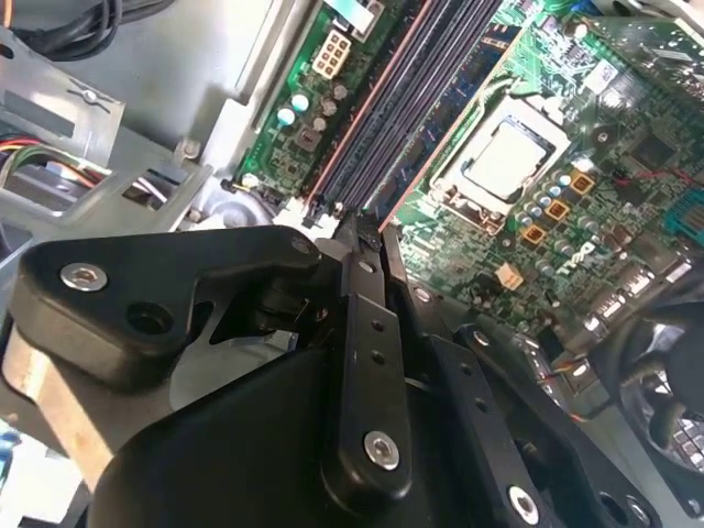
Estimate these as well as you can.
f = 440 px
front-most of the surface at (285, 77), the surface at (598, 241) = the surface at (285, 77)
the surface at (182, 226) camera range = 23.1 cm
distance camera to the surface at (285, 288) = 10.6 cm
greater camera distance (the surface at (132, 400), the surface at (109, 26)) = the surface at (109, 26)
the surface at (59, 259) / the surface at (285, 77) distance = 16.9 cm
the surface at (59, 259) z-depth = 7.0 cm
